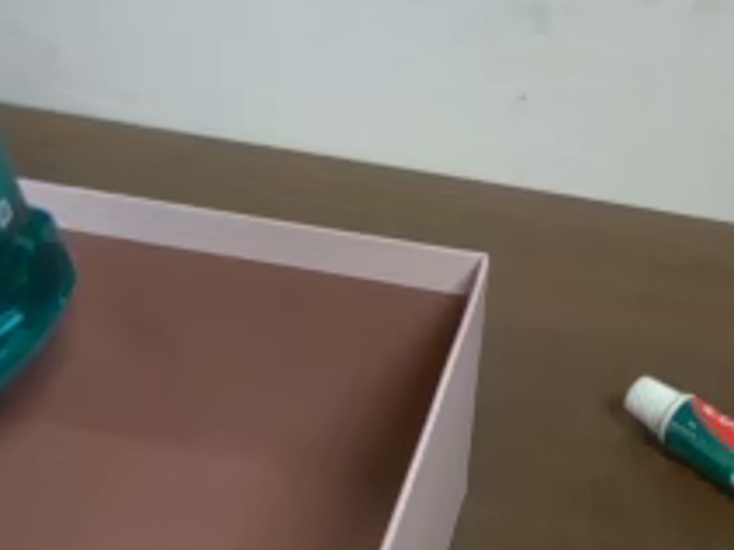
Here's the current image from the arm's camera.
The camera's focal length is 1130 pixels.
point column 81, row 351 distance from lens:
0.395 metres
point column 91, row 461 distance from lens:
0.397 metres
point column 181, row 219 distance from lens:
0.361 metres
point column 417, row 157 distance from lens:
0.641 metres
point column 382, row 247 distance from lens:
0.347 metres
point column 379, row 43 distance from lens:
0.617 metres
